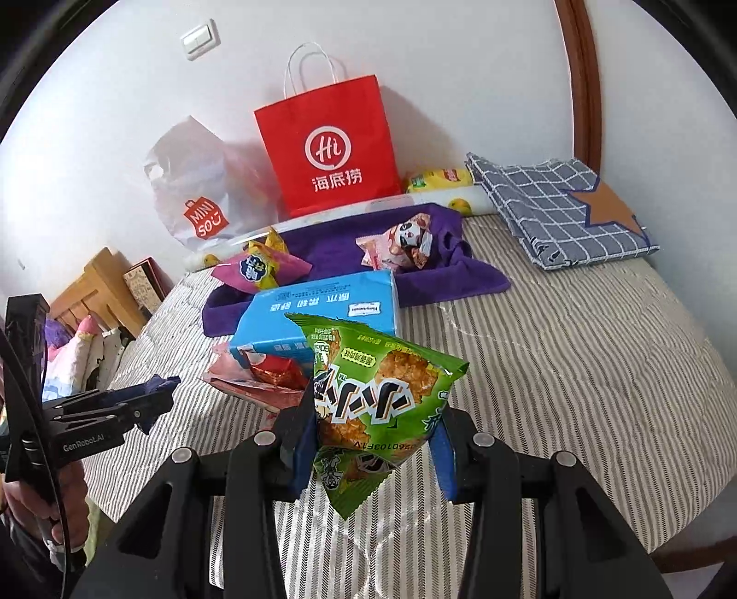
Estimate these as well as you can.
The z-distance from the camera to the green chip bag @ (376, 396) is 85 mm.
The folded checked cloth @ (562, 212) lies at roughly 358 mm from the camera.
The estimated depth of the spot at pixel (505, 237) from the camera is 392 mm.
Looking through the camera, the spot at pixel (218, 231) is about 503 mm away.
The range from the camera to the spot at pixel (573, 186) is 395 mm.
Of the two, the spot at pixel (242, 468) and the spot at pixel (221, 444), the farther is the spot at pixel (221, 444).
